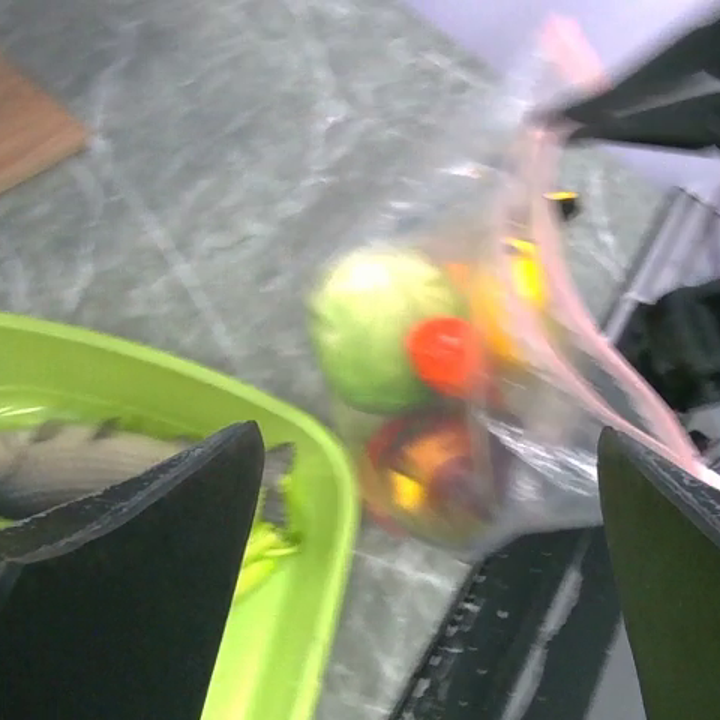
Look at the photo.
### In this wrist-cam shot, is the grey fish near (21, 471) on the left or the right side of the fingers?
The grey fish near (21, 471)? left.

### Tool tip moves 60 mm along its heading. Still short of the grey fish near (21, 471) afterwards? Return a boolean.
True

